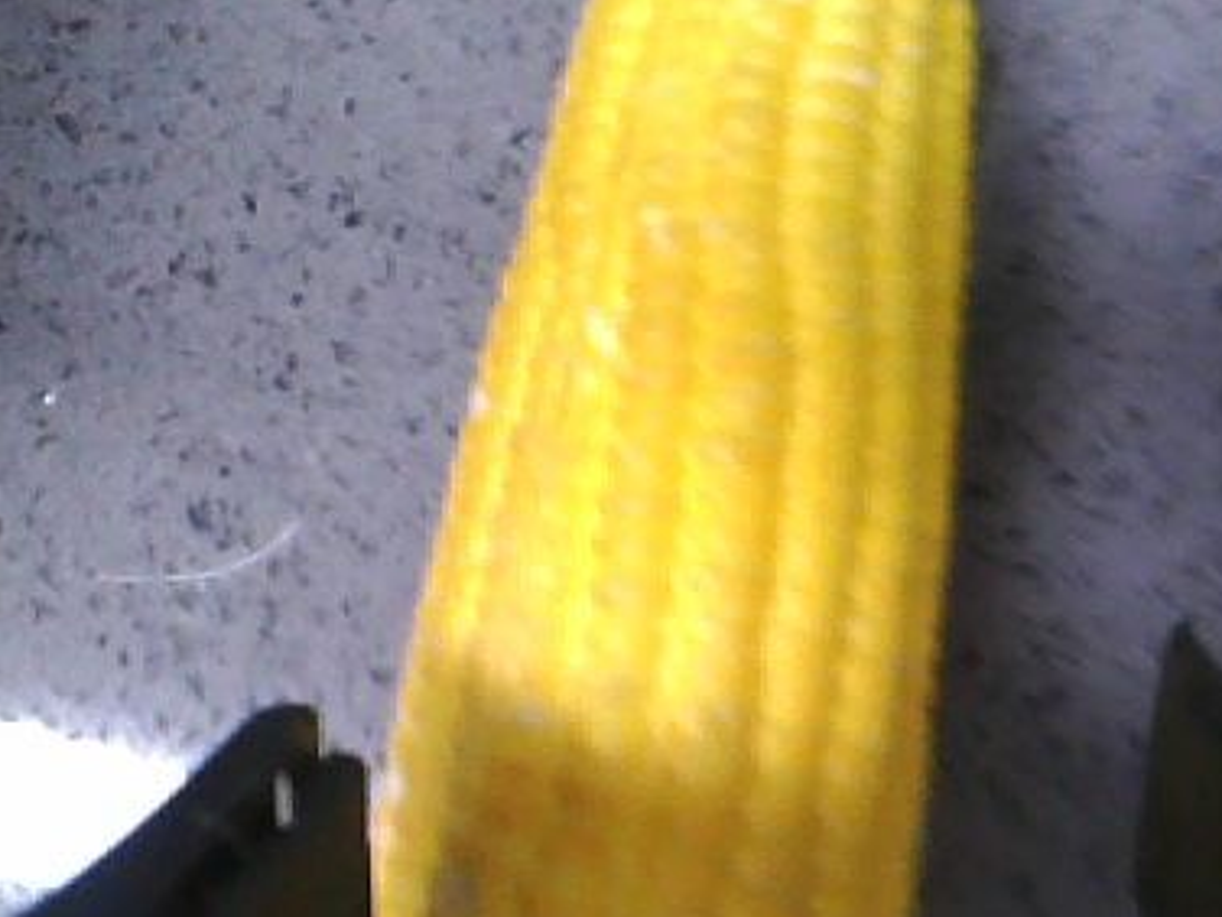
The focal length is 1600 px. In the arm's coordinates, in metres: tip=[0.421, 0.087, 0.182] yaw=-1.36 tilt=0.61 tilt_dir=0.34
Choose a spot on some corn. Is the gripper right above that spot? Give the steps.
Corn: at (710, 573)
Where the gripper would land: (773, 806)
Error right in the image ~ -0.004 m
Error up in the image ~ 0.019 m
Image right, in the arm's axes = (cos(yaw), sin(yaw)) = (cos(-1.36), sin(-1.36)) = (0.209, -0.978)
Image up, in the arm's axes = (-sin(yaw), cos(yaw)) = (0.978, 0.209)
Move = error right * image right + error up * image up = -0.004 * (0.209, -0.978) + 0.019 * (0.978, 0.209) = (0.018, 0.008) m
Goal = tip + move = (0.421, 0.087) + (0.018, 0.008) = (0.439, 0.095) m
Length of the move = sqrt(0.018**2 + 0.008**2) = 0.01970 m
Lined up (within 0.02 m)? 0.01970 < 0.02, so yes
